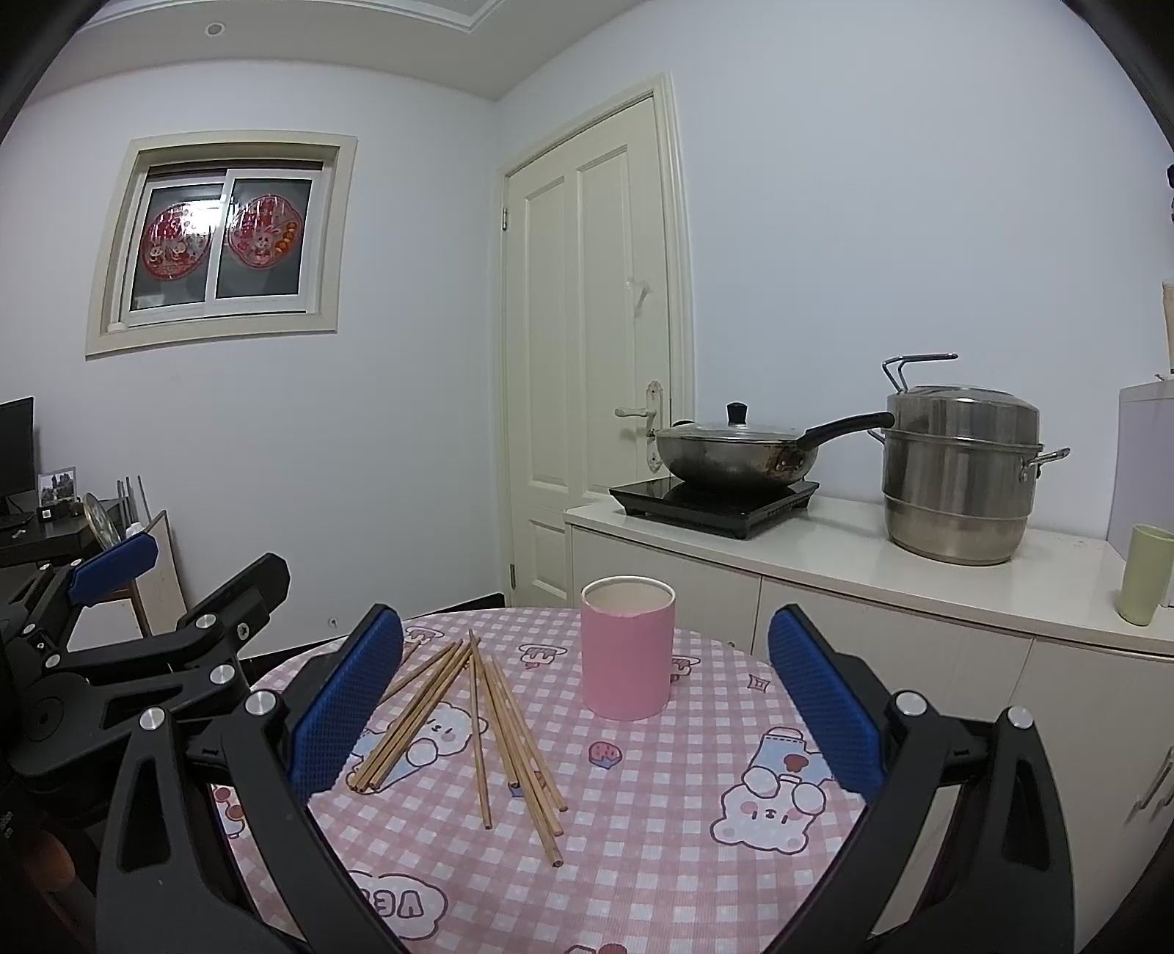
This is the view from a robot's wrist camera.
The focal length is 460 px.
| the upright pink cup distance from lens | 0.34 m |
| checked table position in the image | [661, 845] |
